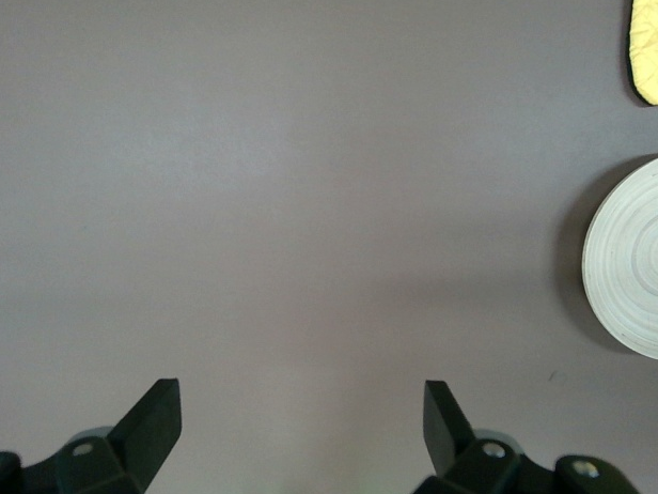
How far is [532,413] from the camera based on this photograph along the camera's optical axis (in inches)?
25.63

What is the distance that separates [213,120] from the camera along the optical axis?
23.33 inches

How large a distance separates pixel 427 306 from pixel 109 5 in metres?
0.626

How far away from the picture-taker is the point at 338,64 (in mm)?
578

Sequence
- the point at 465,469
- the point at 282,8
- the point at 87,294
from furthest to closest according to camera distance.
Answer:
1. the point at 87,294
2. the point at 282,8
3. the point at 465,469

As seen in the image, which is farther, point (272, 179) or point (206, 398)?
point (206, 398)

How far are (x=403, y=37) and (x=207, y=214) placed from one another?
14.70 inches

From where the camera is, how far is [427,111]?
0.585 metres

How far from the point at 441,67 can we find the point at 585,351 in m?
0.479

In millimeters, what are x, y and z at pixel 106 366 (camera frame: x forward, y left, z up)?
(655, 356, -190)

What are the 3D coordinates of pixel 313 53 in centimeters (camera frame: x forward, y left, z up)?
(57.6, 2.2, 26.9)

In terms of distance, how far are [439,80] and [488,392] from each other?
477mm

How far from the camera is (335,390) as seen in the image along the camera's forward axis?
0.652 metres

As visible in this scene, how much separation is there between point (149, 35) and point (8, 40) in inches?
7.92

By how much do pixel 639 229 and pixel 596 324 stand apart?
0.503ft

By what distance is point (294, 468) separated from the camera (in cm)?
67.5

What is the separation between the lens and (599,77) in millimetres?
573

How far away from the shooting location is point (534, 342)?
633 millimetres

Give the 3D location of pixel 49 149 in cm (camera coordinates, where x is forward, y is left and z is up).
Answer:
(60.4, 41.2, 14.4)

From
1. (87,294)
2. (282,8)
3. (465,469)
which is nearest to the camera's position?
(465,469)

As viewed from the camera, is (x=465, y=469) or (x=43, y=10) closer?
(x=465, y=469)

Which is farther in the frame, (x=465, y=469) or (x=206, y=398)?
(x=206, y=398)

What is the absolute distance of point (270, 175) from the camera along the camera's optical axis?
60.2 cm
